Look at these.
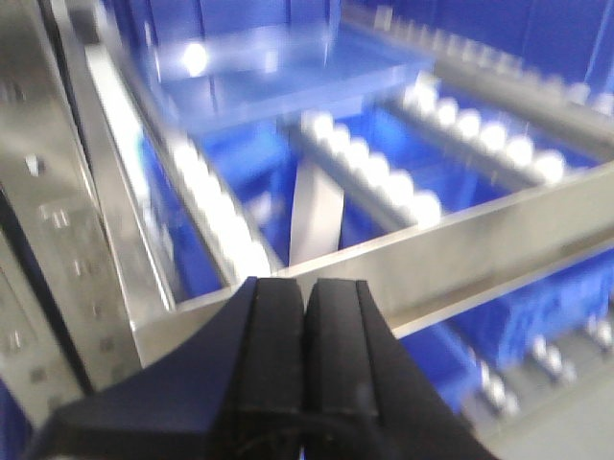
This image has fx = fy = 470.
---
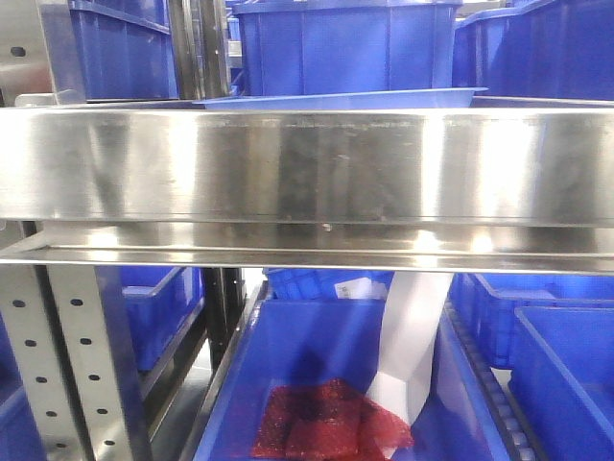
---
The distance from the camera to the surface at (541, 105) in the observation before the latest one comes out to 0.491 m.
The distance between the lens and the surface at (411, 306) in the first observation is 0.346 m.
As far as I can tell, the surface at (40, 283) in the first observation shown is 0.365 m from the camera.
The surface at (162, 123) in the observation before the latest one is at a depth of 0.490 m.
